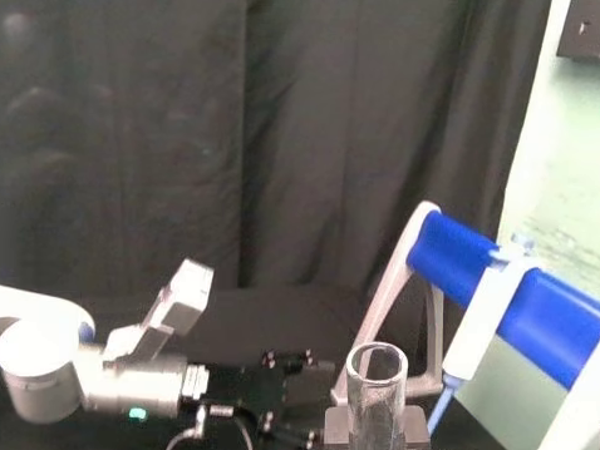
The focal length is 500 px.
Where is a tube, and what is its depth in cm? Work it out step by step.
Pixel: (375, 365)
Edges: (349, 432), (402, 432)
Apparent size = 402 - 349 = 53 px
True size: about 1.7 cm
Distance = focal length * true size / apparent size = 500 * 1.7 / 53 = 16.0 cm
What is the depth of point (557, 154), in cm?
85.7
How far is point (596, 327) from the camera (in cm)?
36.8
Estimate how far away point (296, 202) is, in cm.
88.3
